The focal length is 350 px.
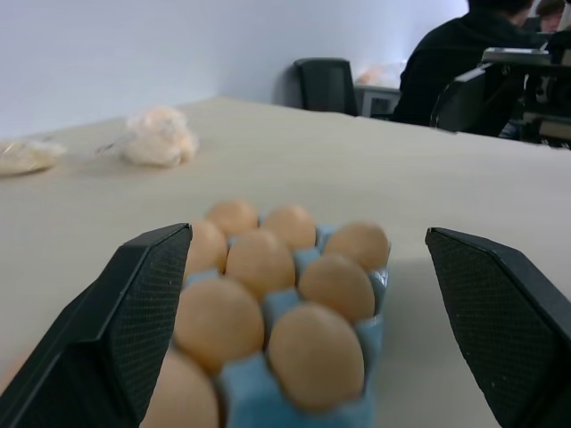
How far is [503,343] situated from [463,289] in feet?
0.055

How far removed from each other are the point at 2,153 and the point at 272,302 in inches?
18.52

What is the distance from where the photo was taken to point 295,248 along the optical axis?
10.28 inches

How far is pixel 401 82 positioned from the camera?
42.69 inches

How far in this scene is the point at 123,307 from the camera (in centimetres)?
6.2

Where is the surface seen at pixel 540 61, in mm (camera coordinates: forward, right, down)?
(208, 154, -94)

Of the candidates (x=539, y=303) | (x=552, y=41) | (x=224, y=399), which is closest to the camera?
(x=539, y=303)

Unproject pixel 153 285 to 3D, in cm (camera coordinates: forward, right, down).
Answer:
(7.4, -2.8, 1.5)

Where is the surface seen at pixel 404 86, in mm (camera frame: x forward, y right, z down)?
(1056, 361, -393)

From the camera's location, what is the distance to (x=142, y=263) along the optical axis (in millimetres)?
70

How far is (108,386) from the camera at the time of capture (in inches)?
2.39

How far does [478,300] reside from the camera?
77 millimetres

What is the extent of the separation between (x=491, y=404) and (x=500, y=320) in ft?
0.061

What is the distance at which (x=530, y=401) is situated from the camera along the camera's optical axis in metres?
0.062

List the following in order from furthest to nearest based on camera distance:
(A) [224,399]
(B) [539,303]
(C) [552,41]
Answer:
(C) [552,41]
(A) [224,399]
(B) [539,303]

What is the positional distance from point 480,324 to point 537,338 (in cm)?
1.5

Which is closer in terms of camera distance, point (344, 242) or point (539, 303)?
point (539, 303)

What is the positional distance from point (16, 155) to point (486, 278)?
22.69 inches

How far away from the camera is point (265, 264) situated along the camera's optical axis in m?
0.234

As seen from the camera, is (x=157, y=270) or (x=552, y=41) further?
(x=552, y=41)

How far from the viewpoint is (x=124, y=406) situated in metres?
0.063

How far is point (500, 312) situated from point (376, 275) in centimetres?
16.8

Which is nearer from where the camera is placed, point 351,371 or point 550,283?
point 550,283
